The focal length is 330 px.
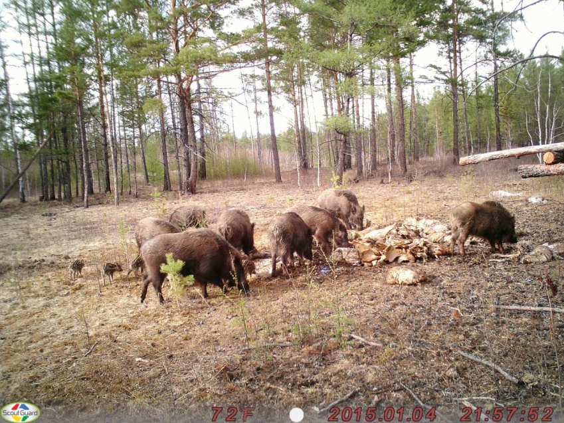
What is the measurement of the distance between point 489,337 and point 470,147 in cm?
3433

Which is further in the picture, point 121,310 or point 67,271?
point 67,271

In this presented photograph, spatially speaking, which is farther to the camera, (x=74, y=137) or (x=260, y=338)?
(x=74, y=137)

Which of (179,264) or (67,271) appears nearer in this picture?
(179,264)

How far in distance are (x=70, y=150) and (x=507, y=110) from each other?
82.2ft

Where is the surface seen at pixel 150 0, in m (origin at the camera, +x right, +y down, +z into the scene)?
(-4.97, -7.97, 12.39)

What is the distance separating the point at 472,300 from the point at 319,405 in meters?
2.36

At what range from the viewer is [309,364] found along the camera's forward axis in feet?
8.92

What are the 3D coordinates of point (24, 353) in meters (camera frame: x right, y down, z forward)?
(-2.43, 1.34, 3.09)

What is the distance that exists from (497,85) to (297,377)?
21.1 meters

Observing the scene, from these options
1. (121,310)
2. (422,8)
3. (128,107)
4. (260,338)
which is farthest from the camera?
(128,107)

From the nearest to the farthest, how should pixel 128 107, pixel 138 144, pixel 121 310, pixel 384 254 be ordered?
1. pixel 121 310
2. pixel 384 254
3. pixel 128 107
4. pixel 138 144

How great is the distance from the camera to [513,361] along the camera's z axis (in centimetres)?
252

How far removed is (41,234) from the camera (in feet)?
25.6

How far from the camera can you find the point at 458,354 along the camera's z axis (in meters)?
2.67

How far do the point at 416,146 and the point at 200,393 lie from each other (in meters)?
27.9

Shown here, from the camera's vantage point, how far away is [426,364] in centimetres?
256

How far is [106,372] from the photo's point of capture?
109 inches

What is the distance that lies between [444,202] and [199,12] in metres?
11.4

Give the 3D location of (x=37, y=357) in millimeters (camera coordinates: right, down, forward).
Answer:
(-2254, 1347, 3025)

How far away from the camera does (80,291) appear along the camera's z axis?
15.7 ft

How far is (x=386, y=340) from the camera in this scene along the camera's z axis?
297 centimetres

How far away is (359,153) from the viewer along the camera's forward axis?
17388 millimetres
